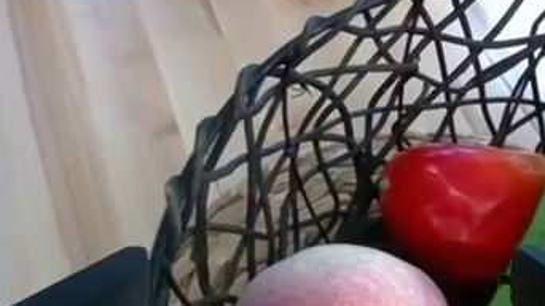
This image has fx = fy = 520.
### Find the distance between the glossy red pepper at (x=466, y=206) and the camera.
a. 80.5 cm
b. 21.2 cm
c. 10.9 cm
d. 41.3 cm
b

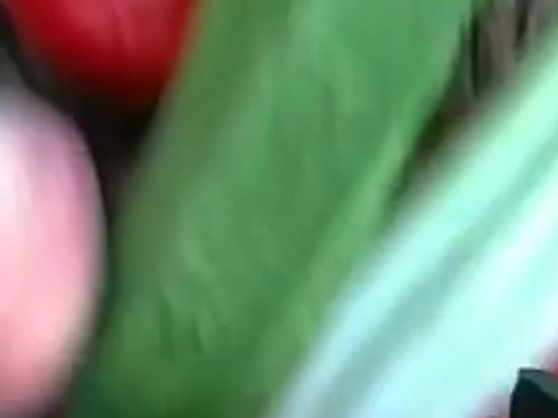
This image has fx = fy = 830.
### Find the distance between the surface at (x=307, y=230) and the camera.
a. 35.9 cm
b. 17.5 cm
b

